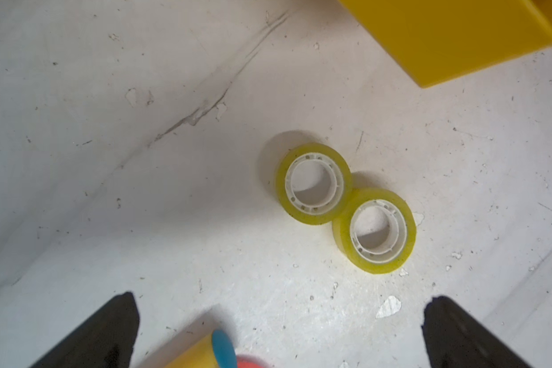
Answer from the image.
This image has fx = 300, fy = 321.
- the yellow-green tape roll near 378,251 left/right of gripper: right
- the yellow-green tape roll near 378,251 ahead of fingertips along the approach axis: 7.6 cm
